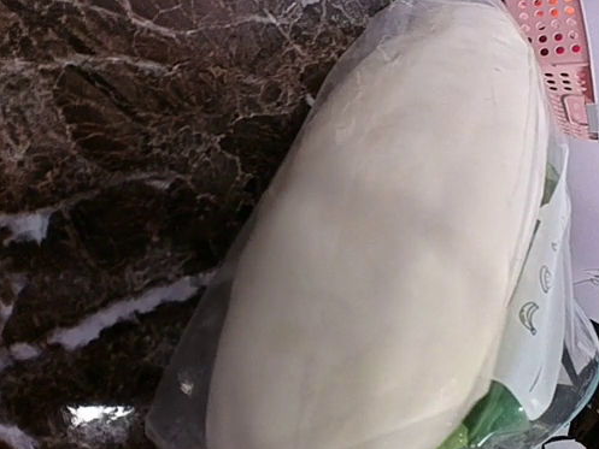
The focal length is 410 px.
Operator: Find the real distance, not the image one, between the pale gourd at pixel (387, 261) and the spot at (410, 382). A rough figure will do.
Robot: 2 cm
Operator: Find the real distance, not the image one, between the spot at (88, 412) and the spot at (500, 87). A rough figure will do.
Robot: 13 cm
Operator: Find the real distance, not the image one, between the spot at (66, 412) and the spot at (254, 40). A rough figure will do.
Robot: 11 cm
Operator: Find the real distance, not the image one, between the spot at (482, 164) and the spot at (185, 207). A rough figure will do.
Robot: 7 cm
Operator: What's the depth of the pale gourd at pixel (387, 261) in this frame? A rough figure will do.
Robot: 7 cm
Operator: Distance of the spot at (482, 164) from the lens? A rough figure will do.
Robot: 9 cm
